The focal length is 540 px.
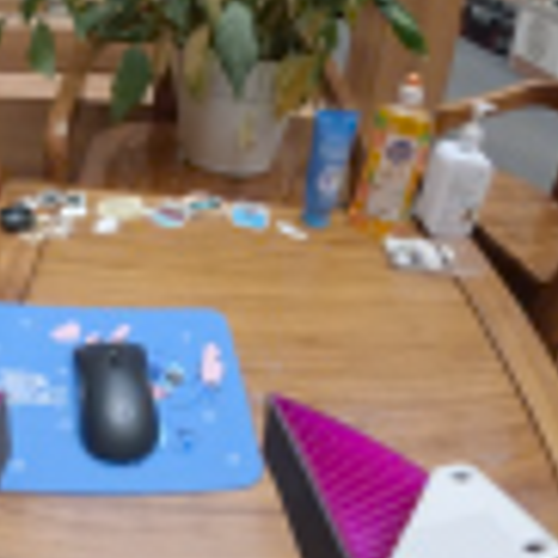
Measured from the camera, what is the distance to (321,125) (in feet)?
2.130

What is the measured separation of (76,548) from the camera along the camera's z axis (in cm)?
31.4

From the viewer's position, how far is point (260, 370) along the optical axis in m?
0.495

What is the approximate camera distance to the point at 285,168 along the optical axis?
4.178 ft

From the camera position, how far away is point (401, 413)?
0.486 meters

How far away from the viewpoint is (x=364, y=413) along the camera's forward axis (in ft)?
1.568

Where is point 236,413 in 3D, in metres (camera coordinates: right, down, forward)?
(-0.032, 0.114, 0.444)

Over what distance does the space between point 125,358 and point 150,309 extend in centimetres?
10.8

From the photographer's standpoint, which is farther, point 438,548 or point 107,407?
point 107,407

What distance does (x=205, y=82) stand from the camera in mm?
993

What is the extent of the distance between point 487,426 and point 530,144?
3.590m

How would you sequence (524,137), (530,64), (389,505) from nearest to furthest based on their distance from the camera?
(389,505)
(524,137)
(530,64)

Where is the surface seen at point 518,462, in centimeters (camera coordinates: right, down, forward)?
(24.2, 18.0, 45.6)

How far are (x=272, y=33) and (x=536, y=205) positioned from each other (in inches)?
36.09

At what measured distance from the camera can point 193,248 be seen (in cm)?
62.7

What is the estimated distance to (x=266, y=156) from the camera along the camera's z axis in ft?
3.864

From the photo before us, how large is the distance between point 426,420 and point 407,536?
417 millimetres

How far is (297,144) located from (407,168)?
774 millimetres

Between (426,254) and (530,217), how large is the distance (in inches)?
32.31

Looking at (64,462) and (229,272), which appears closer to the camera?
(64,462)

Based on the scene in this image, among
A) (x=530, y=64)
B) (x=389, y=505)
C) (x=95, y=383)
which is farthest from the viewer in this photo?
(x=530, y=64)

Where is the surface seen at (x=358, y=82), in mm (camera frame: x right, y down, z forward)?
(313, -685, 1836)

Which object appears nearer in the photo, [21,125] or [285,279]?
[285,279]
